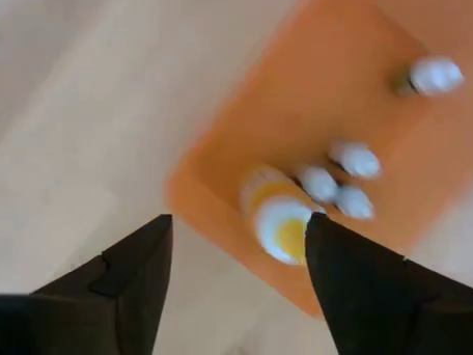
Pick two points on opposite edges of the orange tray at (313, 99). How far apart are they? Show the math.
Actual span ≈ 17.4 cm
Edge pixels: (270, 45), (461, 193)
Span in the image = √((461 - 270)² + (193 - 45)²) = 242 px
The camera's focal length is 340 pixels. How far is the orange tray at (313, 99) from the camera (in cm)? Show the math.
Distance = focal length × actual span / span in the image = 340 × 17.4 / 242 = 24.4 cm
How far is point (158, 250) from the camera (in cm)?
8.3
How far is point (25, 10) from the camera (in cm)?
22.2
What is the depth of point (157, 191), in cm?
24.3
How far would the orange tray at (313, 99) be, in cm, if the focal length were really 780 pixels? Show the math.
Distance = focal length × actual span / span in the image = 780 × 17.4 / 242 = 56.1 cm
